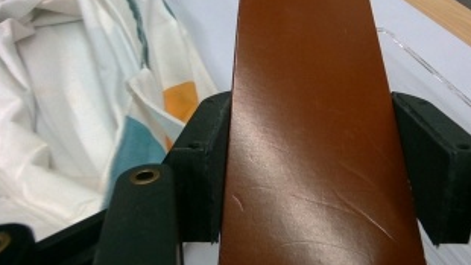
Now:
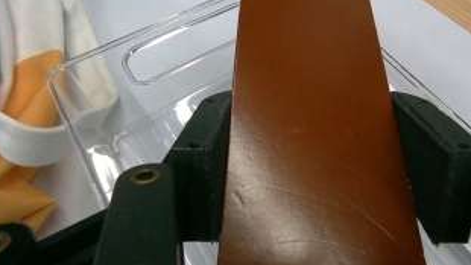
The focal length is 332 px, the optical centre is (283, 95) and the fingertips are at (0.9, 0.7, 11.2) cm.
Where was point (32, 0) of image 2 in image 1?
[165, 40]
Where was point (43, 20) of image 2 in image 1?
[176, 56]
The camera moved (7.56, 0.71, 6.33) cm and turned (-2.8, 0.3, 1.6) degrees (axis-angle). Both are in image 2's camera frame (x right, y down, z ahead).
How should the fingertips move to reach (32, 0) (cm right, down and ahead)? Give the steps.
In image 1: (165, 40)
Lens distortion: small
Without the rotation = (165, 40) rotated by (2.8, -0.3, -1.6) degrees = (160, 26)
Parallax in x = 160 − 32 = 128 px
Pixels from centre = 160 − 283 = -123 px
Depth = (focal length × move right − pixels from centre × move ahead) / parallax = (332 × 7.56 − (-123) × 6.33) / 128 = (2509.92 − (-778.59)) / 128 = 3288.51 / 128 = 25.7 cm
Right of the camera ≈ -19.7 cm
Down from the camera ≈ -7.4 cm
Offset = (right, down, depth) − fingertips = (-19.7, -7.4, 25.7) − (0.9, 0.7, 11.2) = (-20.6, -8.1, 14.5) cm
Would closing now pinch that exact spot? no
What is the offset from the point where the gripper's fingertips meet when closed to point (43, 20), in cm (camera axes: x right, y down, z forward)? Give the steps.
In image 1: (176, 56)
Lens distortion: small
Without the rotation = (176, 56) rotated by (2.8, -0.3, -1.6) degrees = (172, 42)
Parallax in x = 172 − 43 = 129 px
Pixels from centre = 172 − 283 = -111 px
Depth = (focal length × move right − pixels from centre × move ahead) / parallax = (332 × 7.56 − (-111) × 6.33) / 129 = (2509.92 − (-702.63)) / 129 = 3212.55 / 129 = 24.9 cm
Right of the camera ≈ -18.3 cm
Down from the camera ≈ -5.7 cm
Offset = (right, down, depth) − fingertips = (-18.3, -5.7, 24.9) − (0.9, 0.7, 11.2) = (-19.2, -6.4, 13.7) cm
Would closing now pinch that exact spot? no
